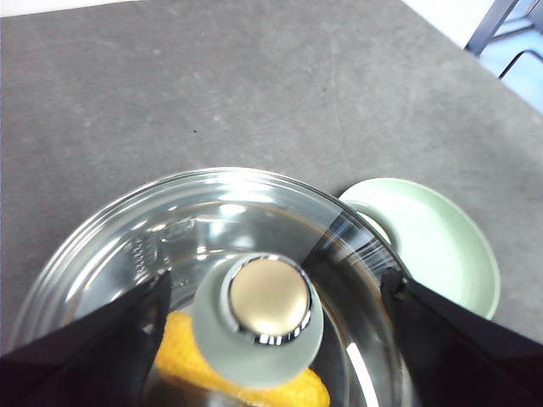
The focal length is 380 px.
Query: At what distance from the camera does the knob at column 266, row 318 appear in centimeters? Round it. Tell me briefly.
Result: Estimated at 18 cm.
Query: In the eye-in-hand camera, how far vertically is the knob at column 266, row 318 from the gripper's approach line in centimeters? Round it. Answer in a sentence.
Result: Moving 4 cm down aligns it.
